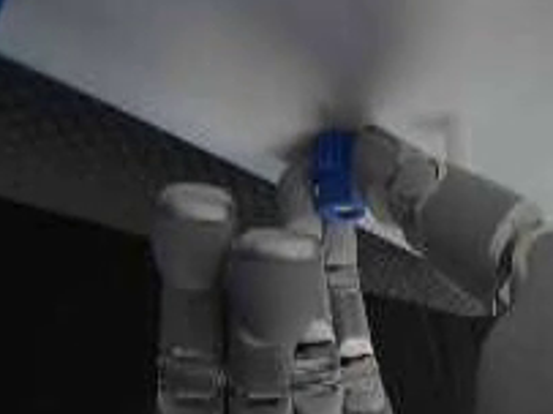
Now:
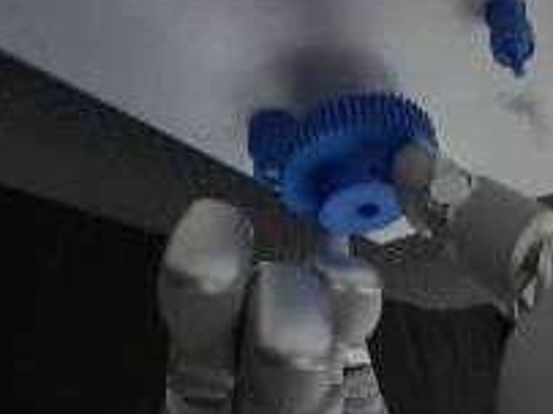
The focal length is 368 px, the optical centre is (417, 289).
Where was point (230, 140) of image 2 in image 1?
[283, 160]
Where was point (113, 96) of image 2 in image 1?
[138, 108]
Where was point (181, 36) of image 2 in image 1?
[233, 34]
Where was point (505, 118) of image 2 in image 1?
out of view
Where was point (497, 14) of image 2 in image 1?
out of view
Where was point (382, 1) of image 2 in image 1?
[514, 10]
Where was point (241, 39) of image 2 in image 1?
[317, 42]
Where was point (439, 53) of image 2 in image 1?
out of view
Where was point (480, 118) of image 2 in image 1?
out of view
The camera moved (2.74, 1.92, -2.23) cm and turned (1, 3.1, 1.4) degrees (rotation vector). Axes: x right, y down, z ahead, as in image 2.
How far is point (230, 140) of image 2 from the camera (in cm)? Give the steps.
Same point in image 1: (283, 160)
Lens distortion: too large to triangulate
Estimated depth ≈ 14.7 cm
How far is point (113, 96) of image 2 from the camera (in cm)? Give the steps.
Same point in image 1: (138, 108)
Lens distortion: too large to triangulate
Estimated depth ≈ 10.4 cm
